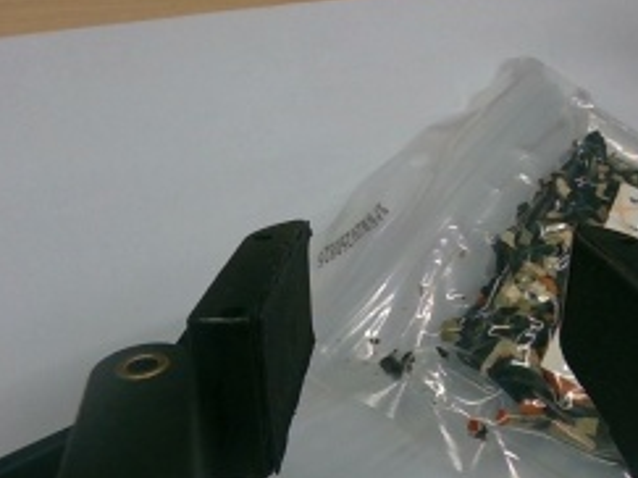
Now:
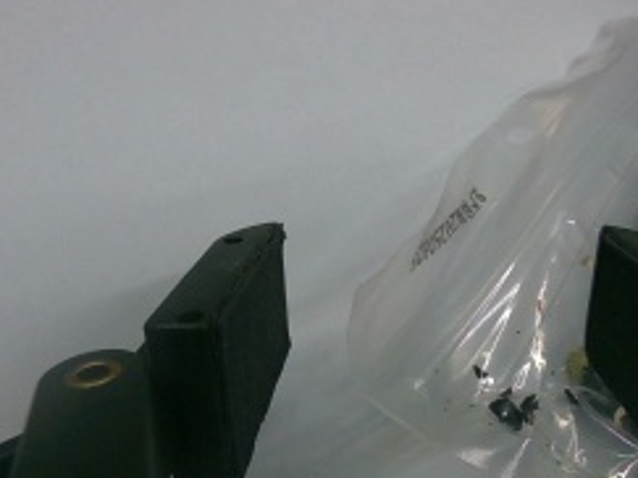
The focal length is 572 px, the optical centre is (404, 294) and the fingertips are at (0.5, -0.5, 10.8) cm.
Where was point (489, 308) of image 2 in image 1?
[383, 293]
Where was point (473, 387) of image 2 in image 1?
[367, 350]
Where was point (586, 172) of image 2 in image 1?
[471, 185]
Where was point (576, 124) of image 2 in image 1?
[468, 148]
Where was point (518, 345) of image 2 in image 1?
[403, 318]
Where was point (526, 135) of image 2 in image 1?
[425, 159]
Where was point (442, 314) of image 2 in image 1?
[346, 299]
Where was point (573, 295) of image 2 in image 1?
[454, 281]
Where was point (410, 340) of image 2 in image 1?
[320, 318]
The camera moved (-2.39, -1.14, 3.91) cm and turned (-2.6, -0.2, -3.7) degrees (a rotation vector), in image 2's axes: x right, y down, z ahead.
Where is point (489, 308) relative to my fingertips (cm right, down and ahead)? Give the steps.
Same point in image 1: (383, 293)
Lens distortion: small
With the camera's turn undone = (383, 293) rotated by (2.6, 0.2, 3.7) degrees = (386, 266)
Shift in x = 386 - 489 = -103 px
Pixels from centre = 386 - 404 = -18 px
Depth = (focal length · move right - pixels from centre · move ahead) / shift = (572 · (-2.39) - (-18) · 3.91) / (-103) = (-1367.08 - (-70.38)) / (-103) = -1296.7 / (-103) = 12.6 cm
Right of the camera = (x - centre x) · depth / focal length = (489 - 404) · 12.6 / 572 = 1.9 cm
Down from the camera = (y - centre y) · depth / focal length = (308 - 294) · 12.6 / 572 = 0.3 cm
From the fingertips = (right, down, depth) - fingertips = (1.9, 0.3, 12.6) - (0.5, -0.5, 10.8) = (1.4, 0.8, 1.8) cm
Between the fingers? no
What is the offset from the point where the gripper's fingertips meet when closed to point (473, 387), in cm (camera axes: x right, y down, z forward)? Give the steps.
Same point in image 1: (367, 350)
Lens distortion: small
With the camera's turn undone = (367, 350) rotated by (2.6, 0.2, 3.7) degrees = (366, 321)
Shift in x = 366 - 473 = -107 px
Pixels from centre = 366 - 404 = -38 px
Depth = (focal length · move right - pixels from centre · move ahead) / shift = (572 · (-2.39) - (-38) · 3.91) / (-107) = (-1367.08 - (-148.58)) / (-107) = -1218.5 / (-107) = 11.4 cm
Right of the camera = (x - centre x) · depth / focal length = (473 - 404) · 11.4 / 572 = 1.4 cm
Down from the camera = (y - centre y) · depth / focal length = (387 - 294) · 11.4 / 572 = 1.9 cm
From the fingertips = (right, down, depth) - fingertips = (1.4, 1.9, 11.4) - (0.5, -0.5, 10.8) = (0.9, 2.4, 0.6) cm
Between the fingers? no
